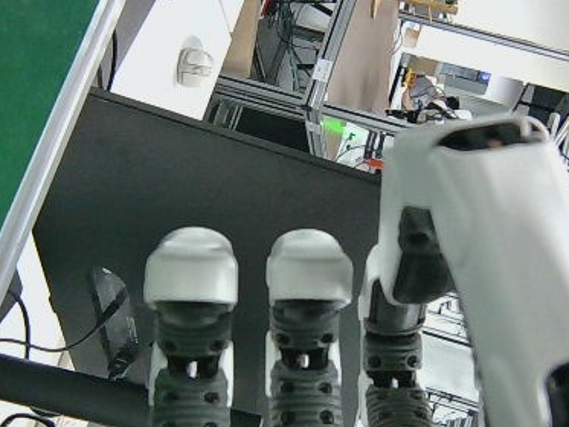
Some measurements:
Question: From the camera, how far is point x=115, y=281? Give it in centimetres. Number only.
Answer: 65.4

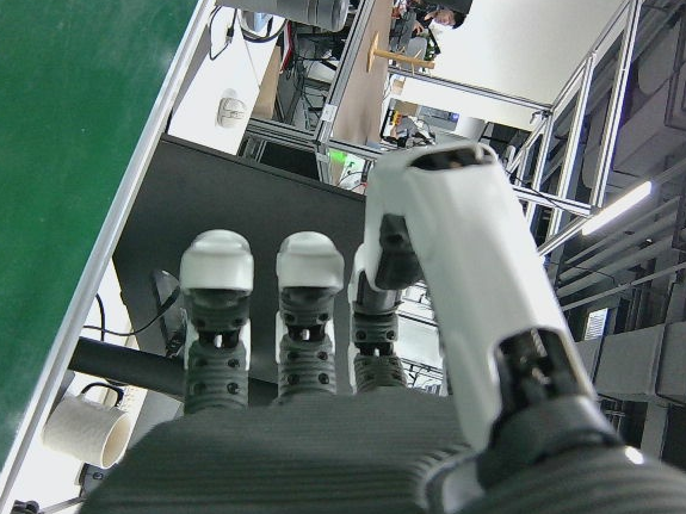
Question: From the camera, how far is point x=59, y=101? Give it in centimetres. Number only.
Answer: 22.1

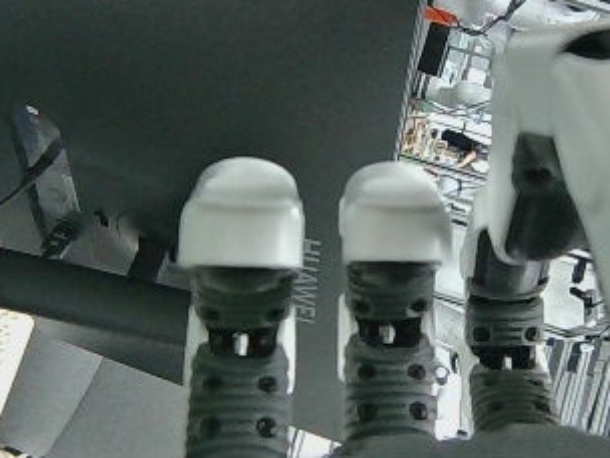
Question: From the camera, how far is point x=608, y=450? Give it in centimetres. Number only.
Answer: 12.2

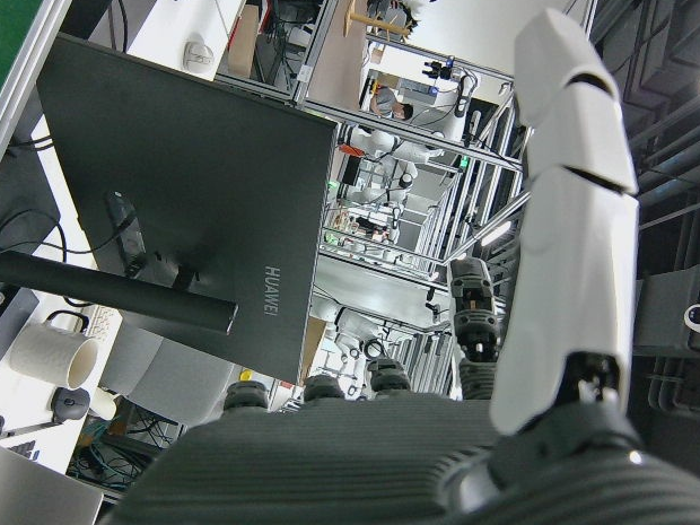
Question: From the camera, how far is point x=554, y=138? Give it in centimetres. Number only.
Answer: 10.2

